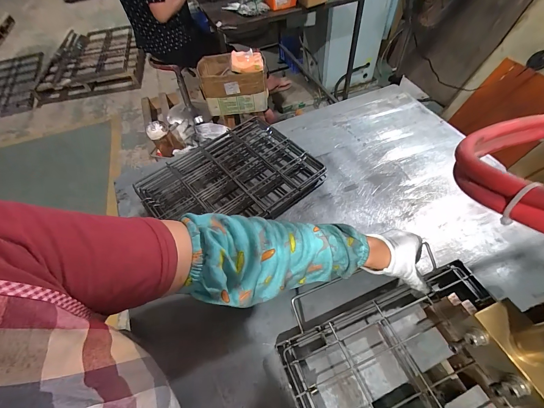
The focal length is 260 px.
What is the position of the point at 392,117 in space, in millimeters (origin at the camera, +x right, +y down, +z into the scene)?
(315, -225, 688)

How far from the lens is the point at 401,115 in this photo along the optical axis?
2.260 ft

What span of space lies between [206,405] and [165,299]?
0.166 m

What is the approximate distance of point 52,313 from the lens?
175 millimetres

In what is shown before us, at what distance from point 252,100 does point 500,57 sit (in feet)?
5.527

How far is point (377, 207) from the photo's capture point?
0.529m

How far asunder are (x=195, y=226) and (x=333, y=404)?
29.7 centimetres

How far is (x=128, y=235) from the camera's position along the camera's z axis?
23.9cm

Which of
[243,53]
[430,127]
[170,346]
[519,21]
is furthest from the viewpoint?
[519,21]

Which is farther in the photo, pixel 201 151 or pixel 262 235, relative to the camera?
pixel 201 151

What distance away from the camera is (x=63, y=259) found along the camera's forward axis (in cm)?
19.2

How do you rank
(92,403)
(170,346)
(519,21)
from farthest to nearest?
(519,21) > (170,346) > (92,403)

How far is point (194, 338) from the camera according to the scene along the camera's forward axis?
406 mm

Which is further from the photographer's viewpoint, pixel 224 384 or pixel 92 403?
pixel 224 384

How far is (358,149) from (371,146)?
35mm

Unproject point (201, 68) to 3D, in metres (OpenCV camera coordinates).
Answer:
(-0.317, -0.610, 1.186)

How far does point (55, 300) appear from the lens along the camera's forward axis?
18.2 cm

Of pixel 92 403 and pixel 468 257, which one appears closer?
pixel 92 403

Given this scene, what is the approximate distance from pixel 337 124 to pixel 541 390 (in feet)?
1.907

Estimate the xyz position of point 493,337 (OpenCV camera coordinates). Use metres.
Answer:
(0.248, 0.149, 0.295)

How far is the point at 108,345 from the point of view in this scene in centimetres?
21.8

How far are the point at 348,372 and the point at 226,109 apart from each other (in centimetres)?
112.8

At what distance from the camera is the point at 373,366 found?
1.219ft
